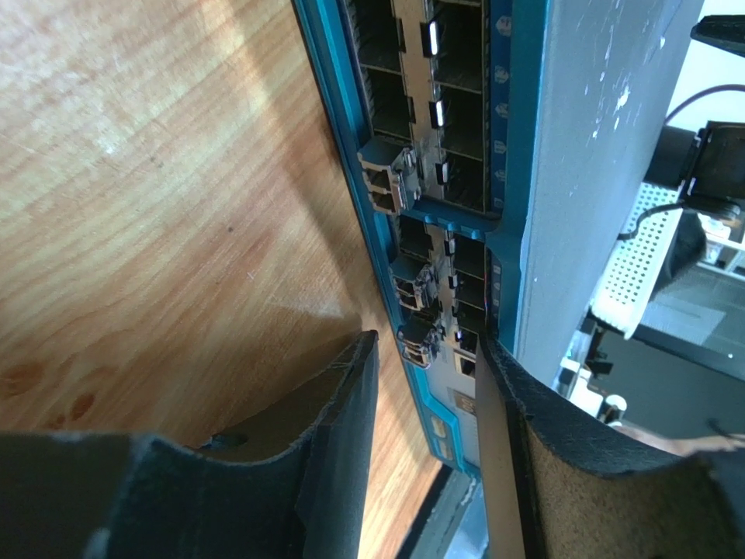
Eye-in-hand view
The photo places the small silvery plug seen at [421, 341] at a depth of 14.8 centimeters.
